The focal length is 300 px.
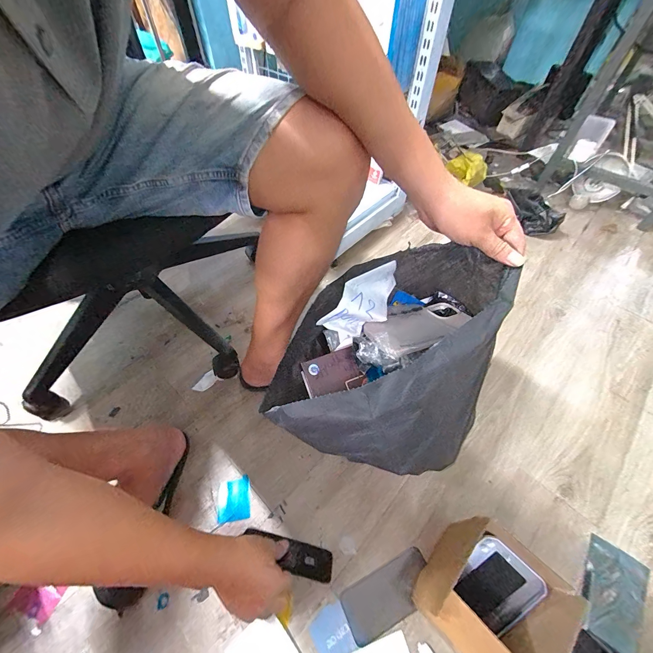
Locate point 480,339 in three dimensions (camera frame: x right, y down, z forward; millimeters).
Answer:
(182, 16, 358)

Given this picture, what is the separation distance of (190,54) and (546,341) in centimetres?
95.9

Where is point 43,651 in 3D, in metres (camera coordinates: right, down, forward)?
(-0.431, 0.495, 0.463)

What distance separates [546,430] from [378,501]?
396 millimetres

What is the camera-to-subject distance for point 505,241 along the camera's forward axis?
38.4 cm

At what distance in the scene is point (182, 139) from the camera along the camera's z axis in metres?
0.368

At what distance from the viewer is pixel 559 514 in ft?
1.854

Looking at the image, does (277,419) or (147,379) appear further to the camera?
(147,379)

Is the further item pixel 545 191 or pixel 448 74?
pixel 448 74

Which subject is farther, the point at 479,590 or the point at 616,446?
the point at 616,446

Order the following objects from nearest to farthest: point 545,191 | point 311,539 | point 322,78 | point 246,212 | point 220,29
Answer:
point 322,78 < point 246,212 < point 311,539 < point 220,29 < point 545,191

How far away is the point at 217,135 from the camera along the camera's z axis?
1.193ft

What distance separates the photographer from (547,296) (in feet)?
2.804

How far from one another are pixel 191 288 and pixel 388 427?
0.740 m

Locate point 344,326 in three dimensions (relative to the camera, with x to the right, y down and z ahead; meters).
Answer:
(0.026, 0.000, 0.448)

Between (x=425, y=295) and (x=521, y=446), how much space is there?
40.0 cm

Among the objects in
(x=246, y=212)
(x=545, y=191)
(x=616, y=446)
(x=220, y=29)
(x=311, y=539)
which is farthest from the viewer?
(x=545, y=191)

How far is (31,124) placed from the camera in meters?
0.205

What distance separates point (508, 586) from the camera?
0.450m

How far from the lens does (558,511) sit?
0.569 meters

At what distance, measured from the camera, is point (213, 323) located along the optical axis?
82.0 centimetres

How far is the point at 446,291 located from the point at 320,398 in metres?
0.284

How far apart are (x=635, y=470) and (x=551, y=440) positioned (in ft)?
0.520
